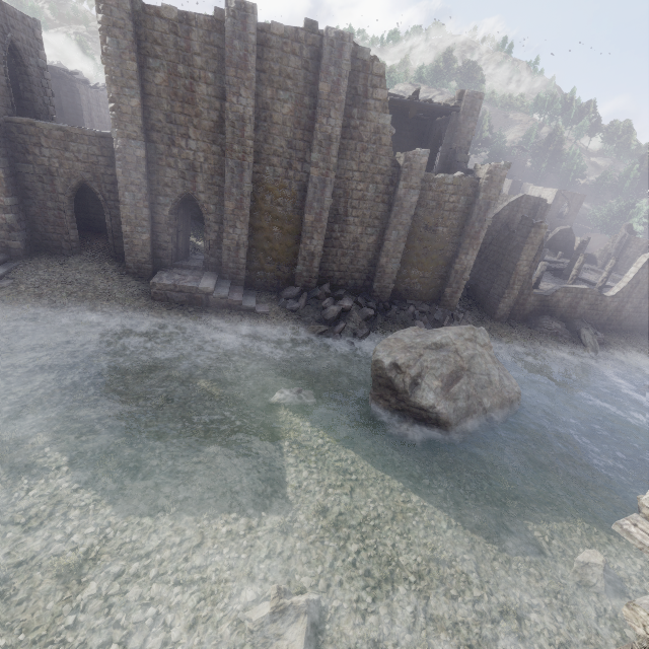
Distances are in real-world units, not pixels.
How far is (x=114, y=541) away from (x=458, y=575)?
28.9ft

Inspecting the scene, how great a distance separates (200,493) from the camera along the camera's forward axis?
9.29 metres

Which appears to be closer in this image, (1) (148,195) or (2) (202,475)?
(2) (202,475)

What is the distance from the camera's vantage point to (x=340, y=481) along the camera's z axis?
10.6 m

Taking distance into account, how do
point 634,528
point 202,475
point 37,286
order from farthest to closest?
point 37,286 > point 202,475 > point 634,528

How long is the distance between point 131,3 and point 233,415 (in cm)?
1701

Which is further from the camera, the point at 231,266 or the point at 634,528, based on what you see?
the point at 231,266

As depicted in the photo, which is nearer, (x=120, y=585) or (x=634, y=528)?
(x=634, y=528)

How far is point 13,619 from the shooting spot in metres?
6.30

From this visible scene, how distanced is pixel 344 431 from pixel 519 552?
21.0 ft

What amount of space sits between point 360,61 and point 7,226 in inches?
742

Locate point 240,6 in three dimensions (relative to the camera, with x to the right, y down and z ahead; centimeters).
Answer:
(-349, -1327, 1355)

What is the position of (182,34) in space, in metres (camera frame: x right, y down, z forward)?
(-6.14, -12.47, 13.98)

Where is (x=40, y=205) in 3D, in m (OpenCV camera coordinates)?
(-14.57, -6.10, 16.62)

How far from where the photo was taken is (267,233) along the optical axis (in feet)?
60.2

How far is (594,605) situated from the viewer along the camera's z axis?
8633 millimetres

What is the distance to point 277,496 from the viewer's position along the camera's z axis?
381 inches

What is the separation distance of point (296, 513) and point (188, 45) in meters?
19.0

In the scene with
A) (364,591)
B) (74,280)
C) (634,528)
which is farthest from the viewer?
(74,280)

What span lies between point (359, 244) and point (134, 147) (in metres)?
12.4

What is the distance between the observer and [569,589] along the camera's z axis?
29.2ft

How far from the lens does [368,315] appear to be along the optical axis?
1925 centimetres

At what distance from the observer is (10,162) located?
15.4 metres
